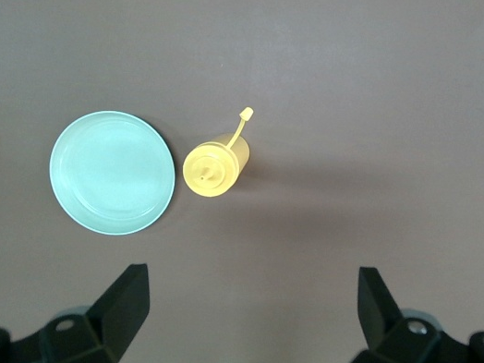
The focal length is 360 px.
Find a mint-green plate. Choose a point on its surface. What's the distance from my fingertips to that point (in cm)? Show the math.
Where the fingertips would meet: pixel (256, 275), depth ~ 16.4 cm
Mint-green plate: pixel (113, 172), depth ~ 57.6 cm
Ahead = object depth - fingertip depth = 57.6 - 16.4 = 41.2 cm
Right of the fingertips ~ -26.0 cm
Down from the fingertips ~ -1.7 cm
Distance = sqrt(ahead**2 + right**2 + down**2) = sqrt(41.2**2 + (-26.0)**2 + (-1.7)**2) = 48.7 cm
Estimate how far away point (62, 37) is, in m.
0.56
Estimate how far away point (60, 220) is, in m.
0.59
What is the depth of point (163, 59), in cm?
56.1
